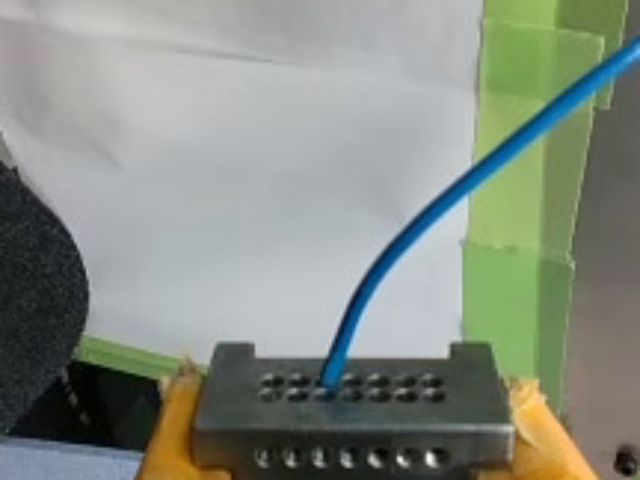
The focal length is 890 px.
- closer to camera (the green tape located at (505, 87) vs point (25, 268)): green tape located at (505, 87)
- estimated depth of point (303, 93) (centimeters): 34
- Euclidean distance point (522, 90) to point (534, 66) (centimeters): 1
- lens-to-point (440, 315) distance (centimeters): 38
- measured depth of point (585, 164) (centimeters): 31
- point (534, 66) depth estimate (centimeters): 29
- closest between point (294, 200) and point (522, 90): point (522, 90)
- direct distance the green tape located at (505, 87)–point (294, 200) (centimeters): 11
